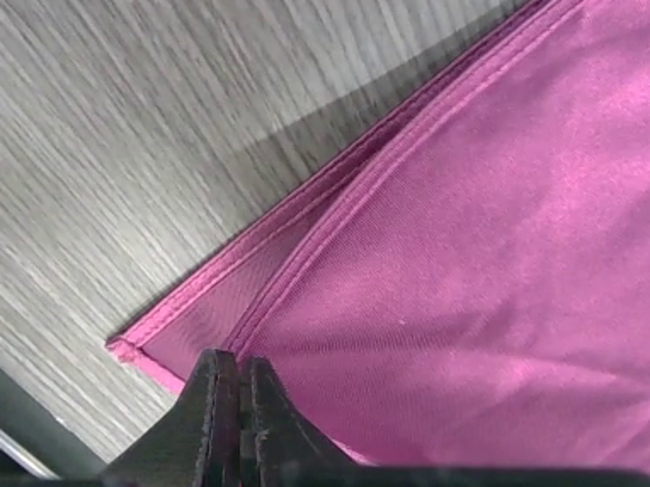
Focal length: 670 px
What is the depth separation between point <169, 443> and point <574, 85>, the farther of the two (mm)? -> ~87 mm
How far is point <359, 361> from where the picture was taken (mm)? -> ~219 mm
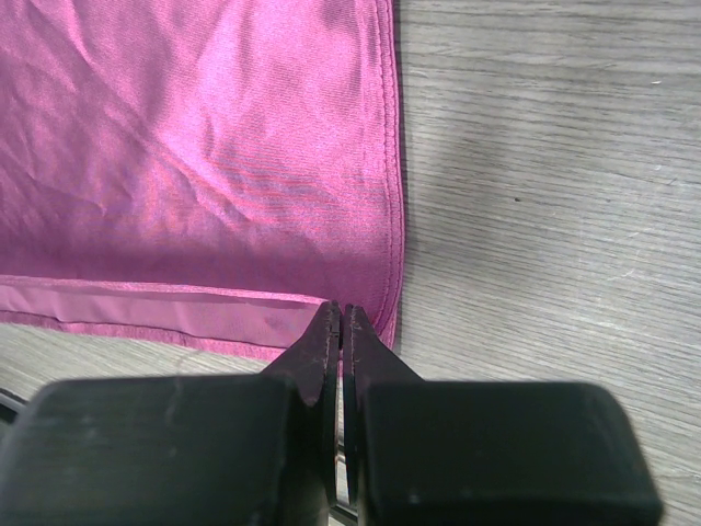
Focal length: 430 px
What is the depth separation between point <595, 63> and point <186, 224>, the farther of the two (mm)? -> ~87 mm
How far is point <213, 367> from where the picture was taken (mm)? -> ~248 mm
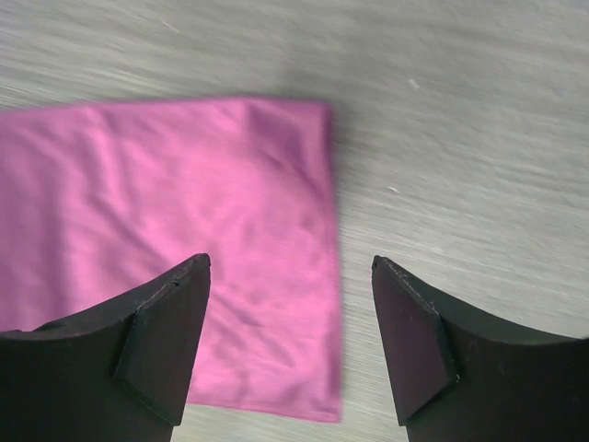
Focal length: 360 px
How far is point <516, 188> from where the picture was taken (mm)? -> ~221 mm
